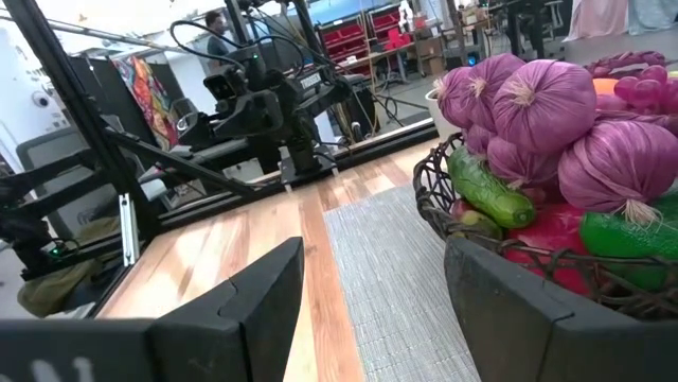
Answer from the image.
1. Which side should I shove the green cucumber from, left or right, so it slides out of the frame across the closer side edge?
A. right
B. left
B
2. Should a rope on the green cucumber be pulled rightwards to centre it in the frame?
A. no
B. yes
A
